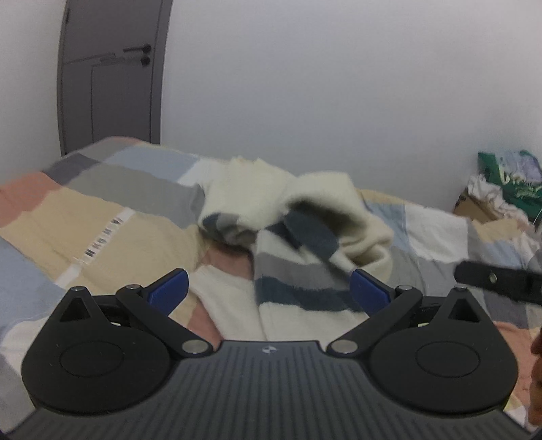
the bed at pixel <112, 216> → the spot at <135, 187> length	5 inches
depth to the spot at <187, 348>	2 inches
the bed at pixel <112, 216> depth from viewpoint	18 inches
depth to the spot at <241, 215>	16 inches
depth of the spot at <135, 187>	22 inches
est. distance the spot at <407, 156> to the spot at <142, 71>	57 inches
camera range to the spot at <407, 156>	44 inches
